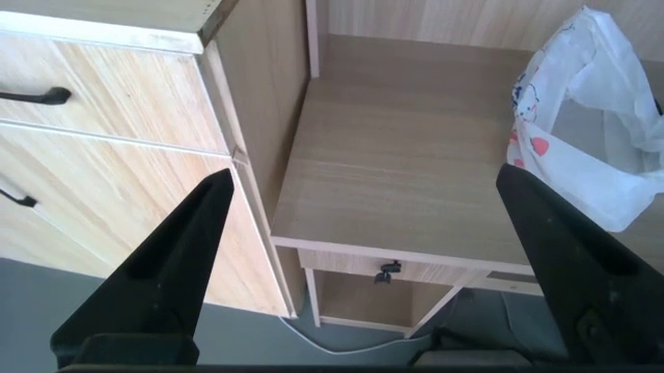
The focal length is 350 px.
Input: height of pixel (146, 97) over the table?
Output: Relative to the table, the height of pixel (146, 97) is 18.3 cm.
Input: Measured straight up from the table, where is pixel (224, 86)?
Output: Relative to the table, the height of pixel (224, 86) is 19.4 cm.
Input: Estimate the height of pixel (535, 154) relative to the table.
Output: Measured up from the table, pixel (535, 154) is at 5.6 cm.
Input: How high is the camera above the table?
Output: The lens's height over the table is 41.2 cm.
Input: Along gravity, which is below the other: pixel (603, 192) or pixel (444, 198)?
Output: The one that's lower is pixel (444, 198).
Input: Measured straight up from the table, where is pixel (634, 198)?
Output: Relative to the table, the height of pixel (634, 198) is 7.1 cm.
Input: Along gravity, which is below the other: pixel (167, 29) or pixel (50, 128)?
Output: The one that's lower is pixel (50, 128).
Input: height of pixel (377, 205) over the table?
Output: Pixel (377, 205) is 0.0 cm above the table.
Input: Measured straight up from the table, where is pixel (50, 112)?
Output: Pixel (50, 112) is 13.7 cm above the table.
